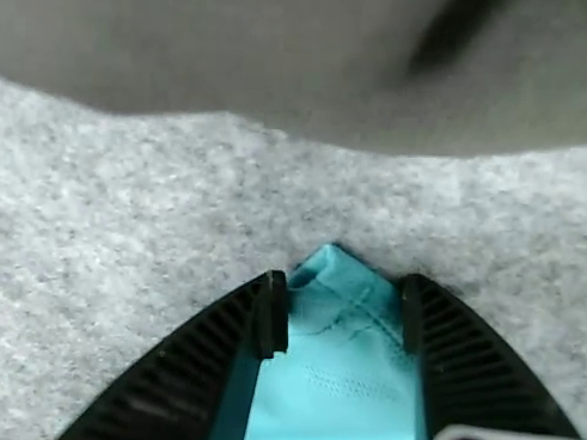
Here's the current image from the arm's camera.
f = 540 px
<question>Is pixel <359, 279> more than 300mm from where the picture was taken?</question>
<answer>No</answer>
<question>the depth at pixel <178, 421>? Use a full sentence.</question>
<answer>The distance from the camera to pixel <178, 421> is 87mm.</answer>
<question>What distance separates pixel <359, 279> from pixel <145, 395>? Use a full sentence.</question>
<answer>Between pixel <359, 279> and pixel <145, 395>, the distance is 54mm.</answer>
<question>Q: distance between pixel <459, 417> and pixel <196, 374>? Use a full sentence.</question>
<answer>A string stretched from pixel <459, 417> to pixel <196, 374> would measure 44mm.</answer>
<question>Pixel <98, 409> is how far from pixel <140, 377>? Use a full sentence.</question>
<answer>As the crow flies, pixel <140, 377> to pixel <98, 409> is 8mm.</answer>
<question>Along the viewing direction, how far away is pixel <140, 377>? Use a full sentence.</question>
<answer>The range from the camera to pixel <140, 377> is 96mm.</answer>
